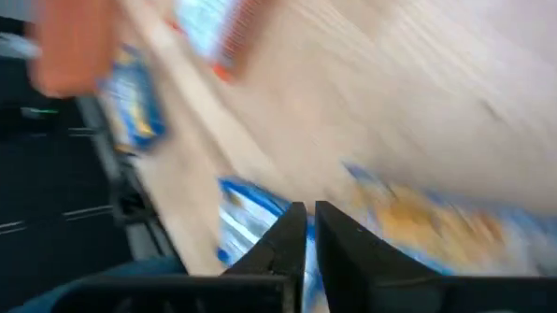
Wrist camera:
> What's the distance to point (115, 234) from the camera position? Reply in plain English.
Its depth is about 94.8 inches.
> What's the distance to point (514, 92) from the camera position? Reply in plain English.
Its depth is about 6.8 inches.
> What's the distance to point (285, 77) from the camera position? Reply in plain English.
Its depth is about 11.0 inches.
